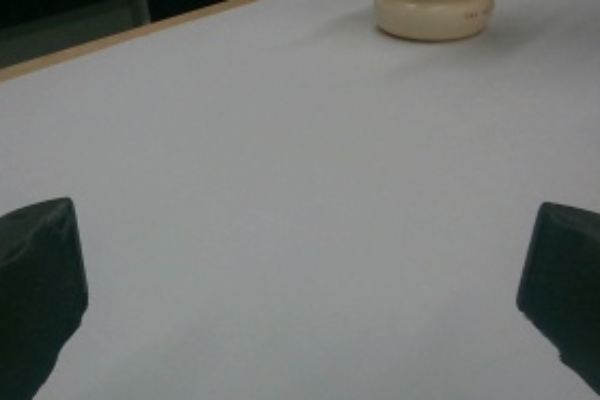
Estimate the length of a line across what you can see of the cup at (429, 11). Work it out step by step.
Physical span ≈ 9.7 cm
Opposite edges: (375, 11), (491, 11)
Span in pixels = 491 − 375 = 116 px
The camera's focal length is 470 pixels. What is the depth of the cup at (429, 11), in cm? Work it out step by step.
Distance = focal length × physical span / span in pixels = 470 × 9.7 / 116 = 39.3 cm
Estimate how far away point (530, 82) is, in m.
0.335
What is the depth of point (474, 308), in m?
0.178
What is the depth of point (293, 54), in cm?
40.2
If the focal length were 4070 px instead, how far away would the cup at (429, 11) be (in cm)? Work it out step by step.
Distance = focal length × physical span / span in pixels = 4070 × 9.7 / 116 = 340.3 cm
